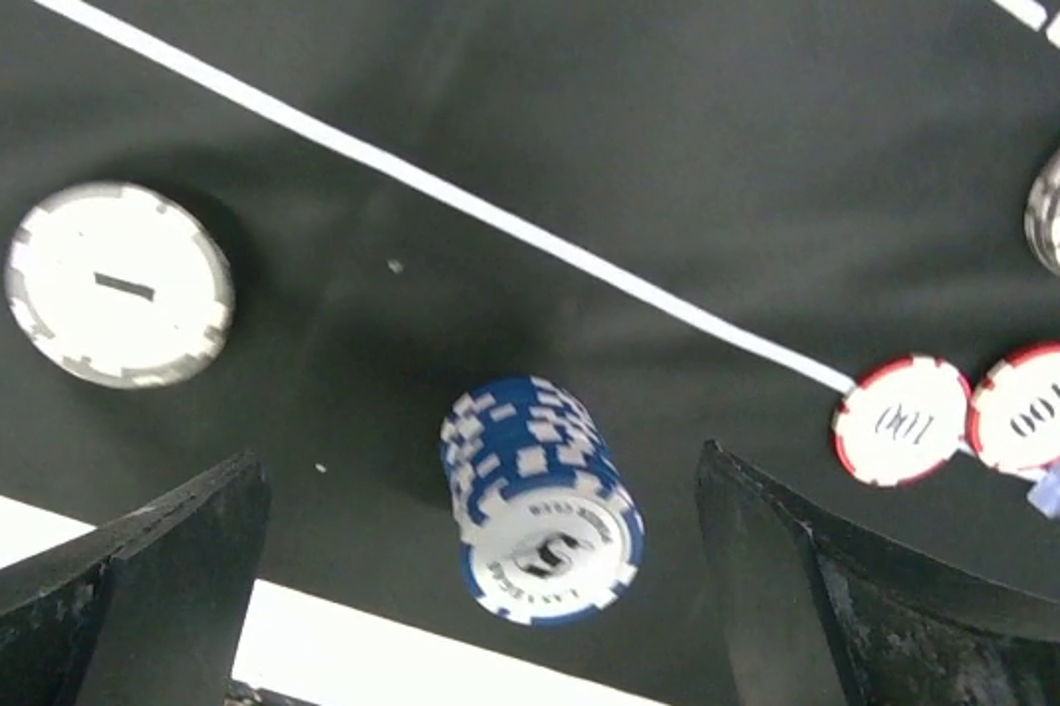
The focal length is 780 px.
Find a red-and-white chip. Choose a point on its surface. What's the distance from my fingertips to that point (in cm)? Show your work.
Where the fingertips would meet: at (481, 472), depth ≈ 14.9 cm
Red-and-white chip: at (898, 423), depth ≈ 21.6 cm
Forward = object depth - fingertip depth = 21.6 - 14.9 = 6.7 cm
Right of the fingertips ≈ 11.3 cm
Down from the fingertips ≈ -0.4 cm
Total distance = √(forward² + right² + down²) = √(6.7² + 11.3² + (-0.4)²) = 13.1 cm
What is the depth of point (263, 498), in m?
0.149
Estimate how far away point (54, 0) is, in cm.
15.5
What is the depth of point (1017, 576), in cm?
25.2
